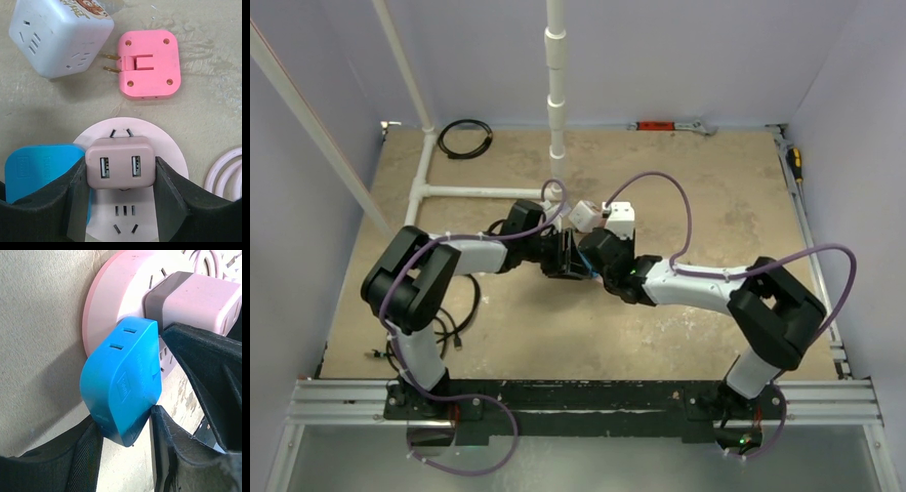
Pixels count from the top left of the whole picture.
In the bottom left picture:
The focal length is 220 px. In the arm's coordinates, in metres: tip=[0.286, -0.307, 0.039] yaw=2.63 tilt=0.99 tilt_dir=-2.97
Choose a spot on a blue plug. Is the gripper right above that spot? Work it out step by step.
Blue plug: at (121, 381)
Spot straight below the gripper: (98, 396)
Error right in the image ≈ -0.036 m, after correcting for the viewing angle (in raw pixels, the point is right of the landing spot)
Error up in the image ≈ 0.035 m
Image right, in the arm's axes = (cos(yaw), sin(yaw)) = (cos(2.63), sin(2.63)) = (-0.872, 0.490)
Image up, in the arm's axes = (-sin(yaw), cos(yaw)) = (-0.490, -0.872)
Move = error right · image right + error up · image up = -0.036 · (-0.872, 0.490) + 0.035 · (-0.490, -0.872) = (0.014, -0.048) m
New position = tip + move = (0.286, -0.307) + (0.014, -0.048) = (0.300, -0.355) m
Length of the move = √(0.014² + (-0.048)²) = 0.050 m
Lined up (within 0.02 m)? 0.050 ≥ 0.02, so no
